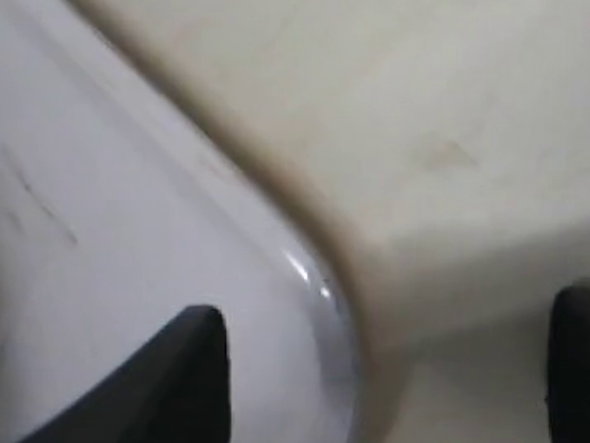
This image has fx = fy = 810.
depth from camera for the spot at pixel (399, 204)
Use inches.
5.3
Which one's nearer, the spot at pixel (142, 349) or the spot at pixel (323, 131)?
spot at pixel (142, 349)
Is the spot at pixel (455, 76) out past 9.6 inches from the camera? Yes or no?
No.
